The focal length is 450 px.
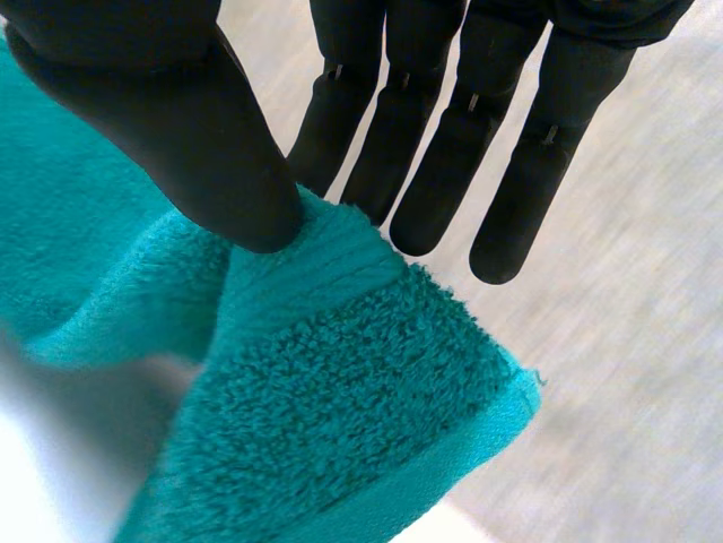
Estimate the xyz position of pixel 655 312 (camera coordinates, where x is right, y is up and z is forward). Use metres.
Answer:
(0.308, -0.046, 0.455)

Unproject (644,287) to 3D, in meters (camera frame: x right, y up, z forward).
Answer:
(0.299, -0.021, 0.460)

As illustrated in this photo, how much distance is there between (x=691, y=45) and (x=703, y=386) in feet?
1.129

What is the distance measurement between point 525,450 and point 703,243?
281 millimetres

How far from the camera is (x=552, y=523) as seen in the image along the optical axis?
1.548 feet

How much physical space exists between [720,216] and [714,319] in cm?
10.3

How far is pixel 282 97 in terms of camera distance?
56.1 cm

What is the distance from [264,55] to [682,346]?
58.5cm

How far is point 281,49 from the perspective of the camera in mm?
564

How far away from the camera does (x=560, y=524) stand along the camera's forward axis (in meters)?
0.470

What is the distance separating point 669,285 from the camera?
45.3cm

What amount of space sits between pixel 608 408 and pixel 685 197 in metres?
0.232

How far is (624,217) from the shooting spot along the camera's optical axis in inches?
18.43

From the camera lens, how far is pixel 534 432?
484mm

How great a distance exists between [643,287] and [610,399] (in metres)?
0.122

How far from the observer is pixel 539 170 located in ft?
0.385

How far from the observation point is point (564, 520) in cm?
46.9

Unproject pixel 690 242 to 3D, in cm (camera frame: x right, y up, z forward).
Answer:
(33.9, 2.6, 44.8)
